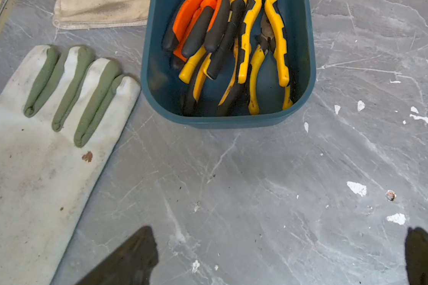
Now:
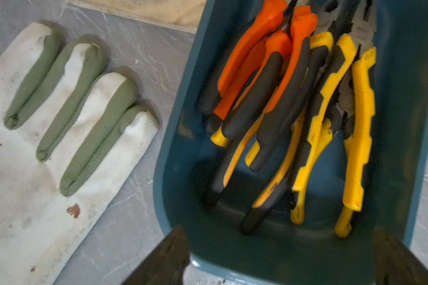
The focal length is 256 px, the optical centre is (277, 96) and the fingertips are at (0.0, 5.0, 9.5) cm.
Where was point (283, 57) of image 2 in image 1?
[213, 7]
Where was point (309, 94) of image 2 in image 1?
[237, 27]
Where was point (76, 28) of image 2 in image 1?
[67, 44]
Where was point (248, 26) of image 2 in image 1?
out of view
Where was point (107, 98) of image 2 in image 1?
[99, 73]
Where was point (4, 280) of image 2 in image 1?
[39, 226]
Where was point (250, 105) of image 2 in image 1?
[196, 33]
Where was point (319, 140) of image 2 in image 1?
[255, 56]
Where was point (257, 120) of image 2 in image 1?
[204, 41]
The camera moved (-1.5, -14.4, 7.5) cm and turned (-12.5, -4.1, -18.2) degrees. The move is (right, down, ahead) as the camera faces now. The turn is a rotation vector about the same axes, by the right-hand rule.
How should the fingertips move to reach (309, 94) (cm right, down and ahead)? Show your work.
Same point in image 1: (237, 27)
Lens distortion: small
Corrected for the turn = (237, 27) rotated by (12.5, 4.1, 18.2) degrees = (287, -43)
Shift in y = -43 - 94 = -137 px
Pixels from centre = -43 - 96 = -139 px
Depth = (focal length · move down - pixels from centre · move ahead) / shift = (256 · (-14.4) - (-139) · 7.5) / (-137) = (-3686.4 - (-1042.5)) / (-137) = -2643.9 / (-137) = 19.3 cm
Right of the camera = (x - centre x) · depth / focal length = (309 - 277) · 19.3 / 256 = 2.4 cm
Down from the camera = (y - centre y) · depth / focal length = (94 - 96) · 19.3 / 256 = -0.2 cm
Offset = (right, down, depth) - fingertips = (2.4, -0.2, 19.3) - (0.0, 5.0, 9.5) = (2.4, -5.2, 9.8) cm
Between the fingers? no
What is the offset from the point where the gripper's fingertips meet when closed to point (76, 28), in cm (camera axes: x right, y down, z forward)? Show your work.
Same point in image 1: (67, 44)
Lens distortion: small
Corrected for the turn = (67, 44) rotated by (12.5, 4.1, 18.2) degrees = (113, -78)
Shift in y = -78 - 28 = -106 px
Pixels from centre = -78 - 96 = -174 px
Depth = (focal length · move down - pixels from centre · move ahead) / shift = (256 · (-14.4) - (-174) · 7.5) / (-106) = (-3686.4 - (-1305)) / (-106) = -2381.4 / (-106) = 22.5 cm
Right of the camera ≈ -17.7 cm
Down from the camera ≈ -5.6 cm
Offset = (right, down, depth) - fingertips = (-17.7, -5.6, 22.5) - (0.0, 5.0, 9.5) = (-17.7, -10.6, 13.0) cm
Between the fingers? no
